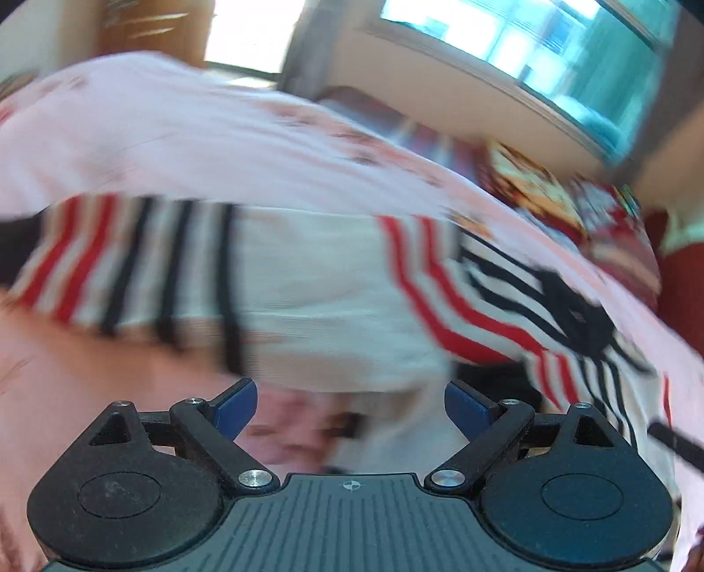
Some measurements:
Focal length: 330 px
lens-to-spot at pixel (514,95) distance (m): 1.37
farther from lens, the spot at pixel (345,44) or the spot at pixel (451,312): spot at pixel (345,44)
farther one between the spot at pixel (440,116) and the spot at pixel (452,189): spot at pixel (440,116)
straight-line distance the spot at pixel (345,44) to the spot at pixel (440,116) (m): 0.68
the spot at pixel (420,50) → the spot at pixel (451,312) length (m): 1.77
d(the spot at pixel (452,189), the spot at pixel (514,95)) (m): 1.54
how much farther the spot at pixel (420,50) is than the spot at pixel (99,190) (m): 1.12
